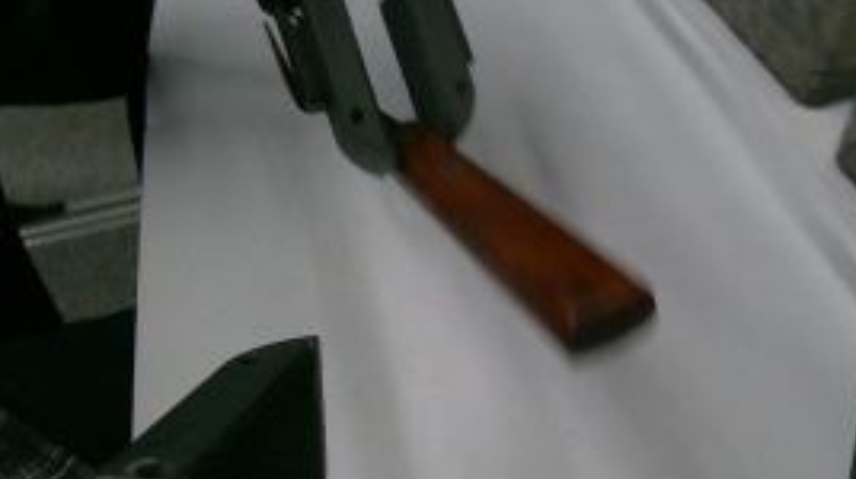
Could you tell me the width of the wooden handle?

0.015 m

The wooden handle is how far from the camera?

0.121 m

